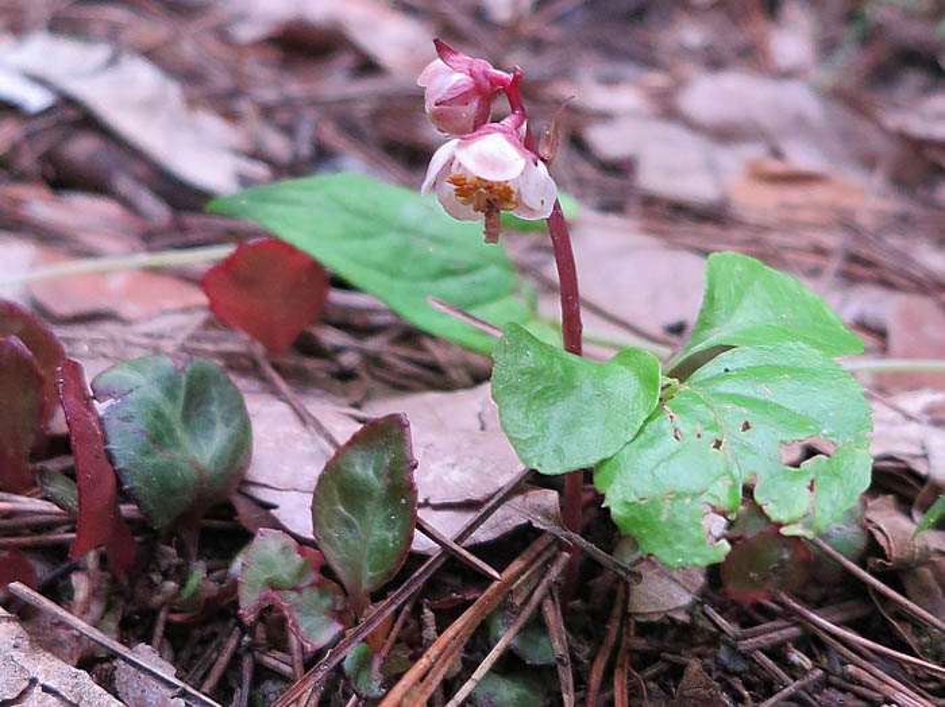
Ignore everything else; how wide is the rosette of leaves near (701, 416)? (in inches)
Just about 1.3 in.
Tell me how long the round green leaf near (740, 452) is, end to end. (in inches)
Around 1.0 in long.
Measure the reddish plant stem near (566, 329) for me, longest side. (in inches)
About 2.0 in.
Which has more distance from the camera: the dead brown leaf near (436, 447) or the round green leaf near (740, 452)?
The dead brown leaf sits farther back.
Next, the distance between the round green leaf near (740, 452) and the dead brown leaf near (436, 447). (in inches)
Around 1.5 in, point to point.
